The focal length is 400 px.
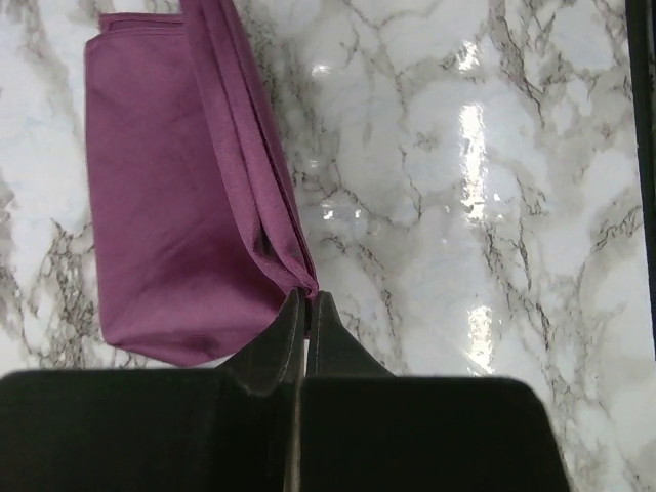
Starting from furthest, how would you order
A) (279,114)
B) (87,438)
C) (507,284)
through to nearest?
(279,114) > (507,284) > (87,438)

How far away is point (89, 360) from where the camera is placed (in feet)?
0.95

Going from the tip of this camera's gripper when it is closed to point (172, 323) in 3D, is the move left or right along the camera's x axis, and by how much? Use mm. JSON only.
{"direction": "left", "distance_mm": 102}

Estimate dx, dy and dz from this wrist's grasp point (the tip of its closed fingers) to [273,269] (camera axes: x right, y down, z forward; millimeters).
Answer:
(-17, -11, 12)

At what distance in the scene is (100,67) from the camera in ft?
1.00

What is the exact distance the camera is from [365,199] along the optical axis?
0.924 feet

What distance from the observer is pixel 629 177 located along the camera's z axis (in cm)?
26.8

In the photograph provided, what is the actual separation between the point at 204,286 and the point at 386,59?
208mm

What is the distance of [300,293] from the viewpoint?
0.14 meters

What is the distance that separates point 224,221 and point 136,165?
0.270 ft

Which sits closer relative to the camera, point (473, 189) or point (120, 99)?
point (473, 189)

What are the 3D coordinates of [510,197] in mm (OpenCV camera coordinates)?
(123, -37, 273)

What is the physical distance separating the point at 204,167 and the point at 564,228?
253mm

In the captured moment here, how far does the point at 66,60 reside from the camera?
0.32 meters

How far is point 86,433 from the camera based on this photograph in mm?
30

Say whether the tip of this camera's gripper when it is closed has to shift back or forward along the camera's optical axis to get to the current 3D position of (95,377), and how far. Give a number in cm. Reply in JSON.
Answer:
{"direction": "back", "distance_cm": 11.6}

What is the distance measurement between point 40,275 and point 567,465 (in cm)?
39.1

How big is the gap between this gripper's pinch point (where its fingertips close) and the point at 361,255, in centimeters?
13.3

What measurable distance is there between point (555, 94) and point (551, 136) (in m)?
0.03

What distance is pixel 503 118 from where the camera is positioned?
27.9cm

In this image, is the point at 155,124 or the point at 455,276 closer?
the point at 455,276

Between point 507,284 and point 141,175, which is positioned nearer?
point 507,284

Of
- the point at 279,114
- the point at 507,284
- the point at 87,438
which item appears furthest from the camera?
the point at 279,114

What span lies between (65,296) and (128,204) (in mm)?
84

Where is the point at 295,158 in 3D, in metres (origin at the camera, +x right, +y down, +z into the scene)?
(-0.025, -0.067, 0.289)

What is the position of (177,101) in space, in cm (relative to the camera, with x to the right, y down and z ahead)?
(-11.3, -11.0, 29.4)

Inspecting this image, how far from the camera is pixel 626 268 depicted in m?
0.26
